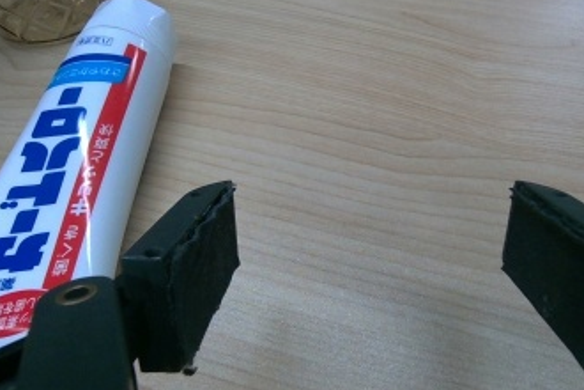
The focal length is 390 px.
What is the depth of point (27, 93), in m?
0.193
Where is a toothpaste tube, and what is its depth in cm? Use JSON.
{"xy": [41, 238], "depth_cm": 12.2}
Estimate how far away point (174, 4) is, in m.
0.239
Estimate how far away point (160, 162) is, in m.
0.166
